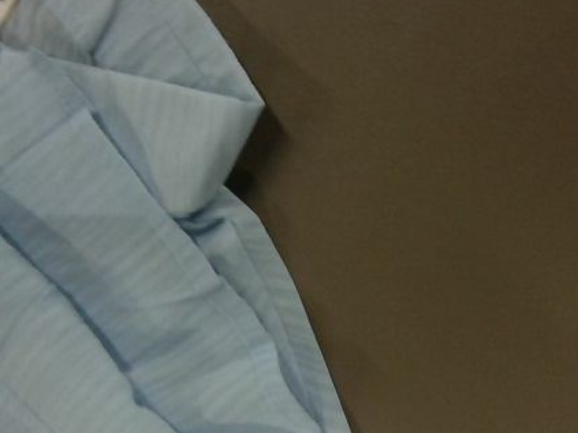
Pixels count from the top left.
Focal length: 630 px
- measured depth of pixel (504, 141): 20.8 cm
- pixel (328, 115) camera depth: 22.1 cm
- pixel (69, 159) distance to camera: 23.3 cm
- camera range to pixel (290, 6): 21.9 cm
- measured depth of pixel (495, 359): 21.8 cm
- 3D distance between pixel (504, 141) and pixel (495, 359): 7.6 cm
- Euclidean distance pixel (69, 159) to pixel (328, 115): 9.6 cm
